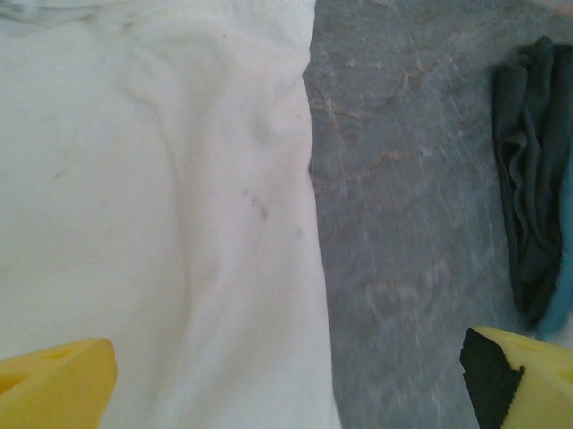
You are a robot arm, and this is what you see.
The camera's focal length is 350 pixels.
Length of the straight line joining pixel 52,399 and the dark garment @ 528,197? Not visible? Then just say 'None'.

0.317m

